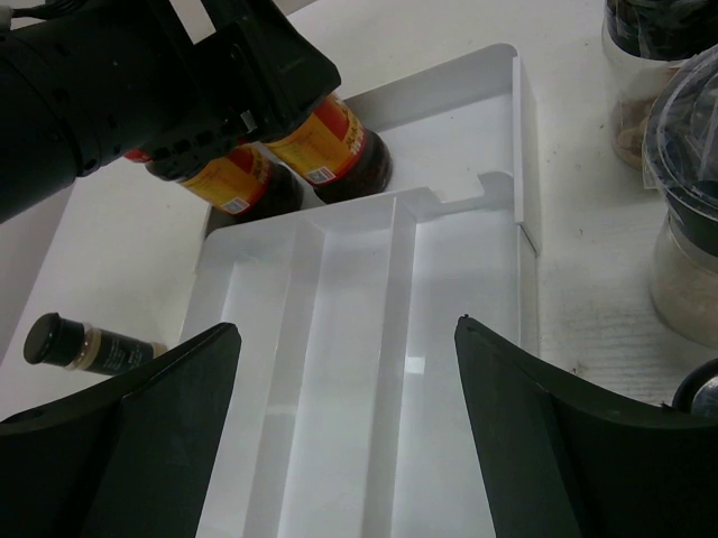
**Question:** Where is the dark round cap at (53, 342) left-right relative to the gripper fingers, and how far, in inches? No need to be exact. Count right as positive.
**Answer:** -9

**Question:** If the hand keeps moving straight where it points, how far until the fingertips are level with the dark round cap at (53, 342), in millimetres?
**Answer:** 94

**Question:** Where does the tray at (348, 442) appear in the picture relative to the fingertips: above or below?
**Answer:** below

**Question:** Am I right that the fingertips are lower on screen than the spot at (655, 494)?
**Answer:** no

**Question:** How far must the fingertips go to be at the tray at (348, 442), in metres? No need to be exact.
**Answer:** 0.15

